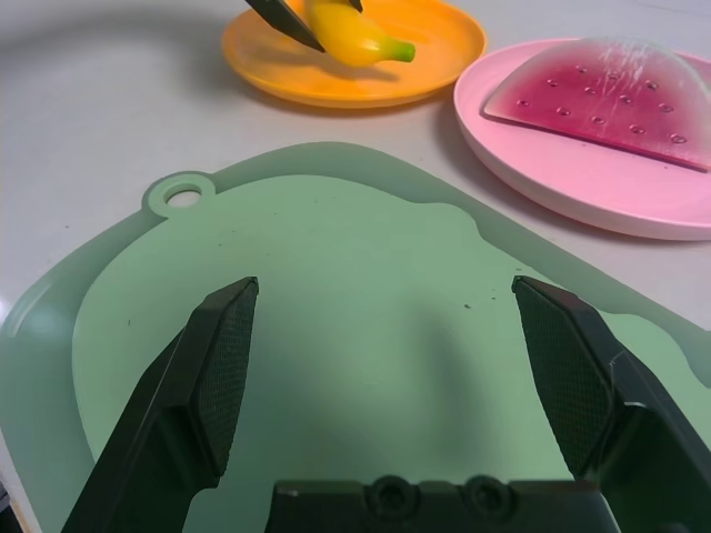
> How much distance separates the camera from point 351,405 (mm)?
around 158 millimetres
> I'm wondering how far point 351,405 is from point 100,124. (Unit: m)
around 0.267 metres
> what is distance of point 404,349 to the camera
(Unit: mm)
around 173 millimetres
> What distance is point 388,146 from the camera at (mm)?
around 272 millimetres
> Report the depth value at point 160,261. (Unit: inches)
around 8.1 inches
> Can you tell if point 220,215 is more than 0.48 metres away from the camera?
nope
